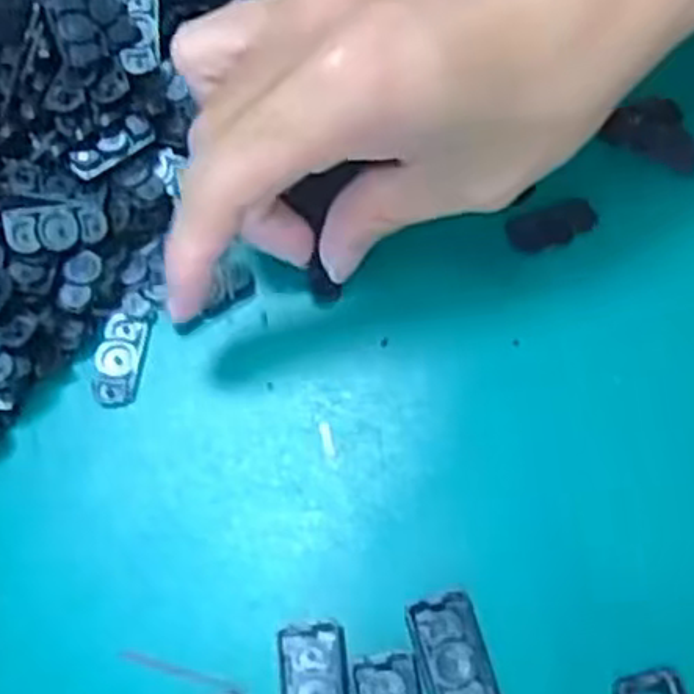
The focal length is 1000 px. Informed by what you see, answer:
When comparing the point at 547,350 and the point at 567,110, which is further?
the point at 547,350

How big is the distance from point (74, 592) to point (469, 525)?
0.364ft

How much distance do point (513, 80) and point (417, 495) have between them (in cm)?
11.9

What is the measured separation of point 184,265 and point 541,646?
13.9cm

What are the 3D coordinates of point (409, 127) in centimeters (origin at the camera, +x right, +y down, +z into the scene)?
(1.5, -5.3, 24.0)

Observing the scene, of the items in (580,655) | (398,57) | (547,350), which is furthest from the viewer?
(547,350)

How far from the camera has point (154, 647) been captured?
0.278 metres

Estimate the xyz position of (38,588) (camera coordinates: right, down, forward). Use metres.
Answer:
(-0.085, 0.066, 0.287)

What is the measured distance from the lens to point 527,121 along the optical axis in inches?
9.75

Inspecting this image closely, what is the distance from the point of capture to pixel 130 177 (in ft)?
1.014

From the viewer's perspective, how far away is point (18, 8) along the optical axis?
1.079 feet

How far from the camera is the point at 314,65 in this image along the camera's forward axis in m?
0.233

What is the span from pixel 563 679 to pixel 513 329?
100mm

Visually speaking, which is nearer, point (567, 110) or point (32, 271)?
point (567, 110)

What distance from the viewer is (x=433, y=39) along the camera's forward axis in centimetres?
23.1

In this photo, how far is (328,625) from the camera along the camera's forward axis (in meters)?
0.275

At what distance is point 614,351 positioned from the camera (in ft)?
0.975

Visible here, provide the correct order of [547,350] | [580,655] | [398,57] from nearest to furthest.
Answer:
1. [398,57]
2. [580,655]
3. [547,350]

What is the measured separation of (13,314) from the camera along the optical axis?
294mm

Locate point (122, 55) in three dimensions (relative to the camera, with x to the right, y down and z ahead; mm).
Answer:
(-71, -93, 319)

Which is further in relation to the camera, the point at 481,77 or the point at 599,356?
the point at 599,356

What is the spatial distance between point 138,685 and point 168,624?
1.7cm
